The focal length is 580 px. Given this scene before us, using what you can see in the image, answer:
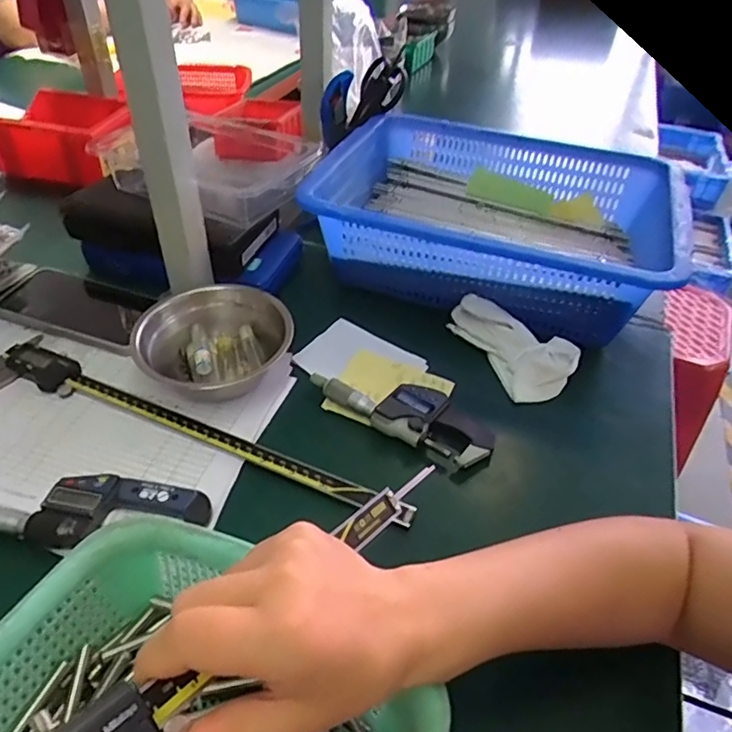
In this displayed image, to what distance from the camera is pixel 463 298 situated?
543mm

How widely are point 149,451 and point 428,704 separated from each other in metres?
0.284

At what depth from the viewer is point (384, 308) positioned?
1.896 feet

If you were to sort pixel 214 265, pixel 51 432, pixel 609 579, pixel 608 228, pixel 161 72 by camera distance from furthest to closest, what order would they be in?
1. pixel 608 228
2. pixel 214 265
3. pixel 51 432
4. pixel 161 72
5. pixel 609 579

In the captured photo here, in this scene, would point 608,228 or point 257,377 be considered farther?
point 608,228

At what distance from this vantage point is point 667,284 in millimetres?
443

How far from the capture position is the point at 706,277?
4.791 ft

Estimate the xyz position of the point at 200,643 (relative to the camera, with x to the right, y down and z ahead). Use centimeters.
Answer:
(-6.0, 10.1, 20.9)

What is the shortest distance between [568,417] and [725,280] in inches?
52.58

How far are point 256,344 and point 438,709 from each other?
0.333 m

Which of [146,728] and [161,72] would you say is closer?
[146,728]

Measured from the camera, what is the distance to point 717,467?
4.575 ft

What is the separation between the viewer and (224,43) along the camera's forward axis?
1281mm

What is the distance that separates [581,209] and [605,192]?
0.036 metres

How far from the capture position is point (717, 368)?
3.132 ft

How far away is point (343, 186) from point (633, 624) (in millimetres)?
478

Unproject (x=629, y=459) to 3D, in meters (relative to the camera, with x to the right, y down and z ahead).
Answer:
(0.213, 0.075, 0.466)

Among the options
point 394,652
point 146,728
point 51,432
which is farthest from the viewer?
point 51,432

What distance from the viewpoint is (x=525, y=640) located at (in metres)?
0.288

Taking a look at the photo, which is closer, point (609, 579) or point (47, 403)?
point (609, 579)

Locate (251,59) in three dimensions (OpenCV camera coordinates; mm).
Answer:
(-239, -642, 1208)

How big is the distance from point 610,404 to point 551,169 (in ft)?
0.929

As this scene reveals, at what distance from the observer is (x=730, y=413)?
5.015 feet
